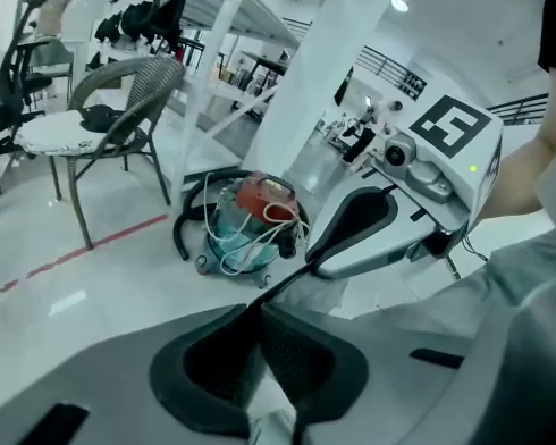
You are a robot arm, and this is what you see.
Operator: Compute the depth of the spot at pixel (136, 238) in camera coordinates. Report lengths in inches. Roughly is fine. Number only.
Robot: 24
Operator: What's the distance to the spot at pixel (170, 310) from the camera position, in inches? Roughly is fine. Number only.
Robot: 20
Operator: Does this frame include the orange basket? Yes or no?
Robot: No.
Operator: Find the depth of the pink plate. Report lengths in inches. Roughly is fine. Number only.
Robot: Not in frame.
